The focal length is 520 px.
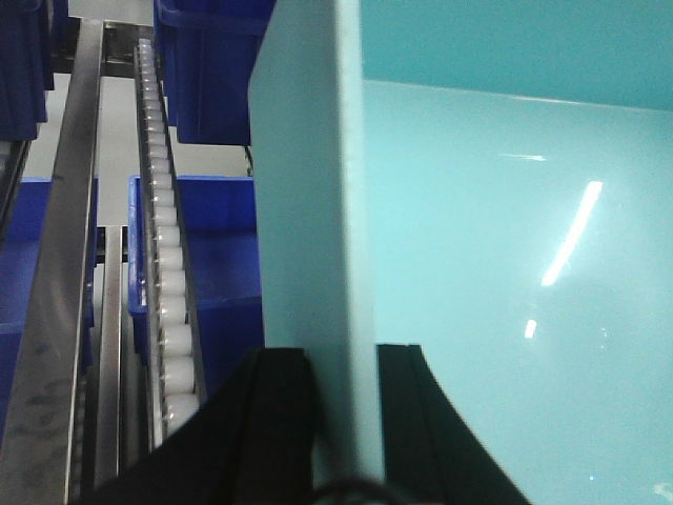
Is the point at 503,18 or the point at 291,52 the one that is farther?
the point at 503,18

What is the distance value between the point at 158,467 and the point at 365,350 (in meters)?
0.04

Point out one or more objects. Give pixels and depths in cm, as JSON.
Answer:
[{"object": "pale bin", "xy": [505, 264], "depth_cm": 22.4}]

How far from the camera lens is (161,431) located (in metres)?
0.36

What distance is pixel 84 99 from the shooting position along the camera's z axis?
61.6 cm

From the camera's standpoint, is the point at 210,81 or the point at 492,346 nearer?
the point at 492,346

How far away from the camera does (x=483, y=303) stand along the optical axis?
21.5 cm

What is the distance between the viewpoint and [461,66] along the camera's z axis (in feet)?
0.77

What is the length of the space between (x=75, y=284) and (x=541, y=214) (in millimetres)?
339

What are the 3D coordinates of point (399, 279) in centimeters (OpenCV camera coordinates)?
(3.1, 2.1, 21.3)

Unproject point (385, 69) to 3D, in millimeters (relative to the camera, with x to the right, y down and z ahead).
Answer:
(28, -72, 234)

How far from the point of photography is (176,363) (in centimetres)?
39.2

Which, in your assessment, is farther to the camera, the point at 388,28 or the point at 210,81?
the point at 210,81

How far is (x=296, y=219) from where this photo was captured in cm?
13.1

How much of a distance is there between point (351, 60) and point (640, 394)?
21.5 cm

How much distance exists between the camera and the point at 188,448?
77mm

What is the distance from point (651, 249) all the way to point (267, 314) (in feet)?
0.62

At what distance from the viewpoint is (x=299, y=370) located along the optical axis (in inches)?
4.09
